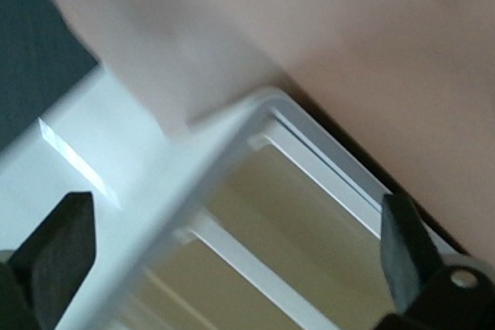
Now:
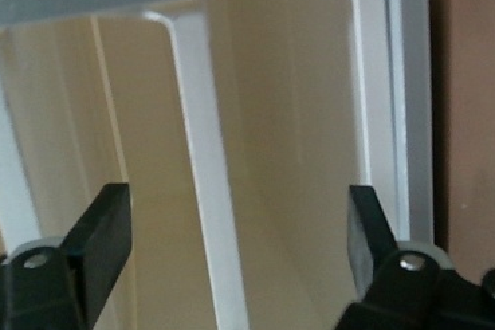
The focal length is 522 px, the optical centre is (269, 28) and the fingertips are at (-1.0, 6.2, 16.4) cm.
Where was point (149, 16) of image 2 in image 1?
[182, 240]
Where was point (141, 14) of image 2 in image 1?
[175, 242]
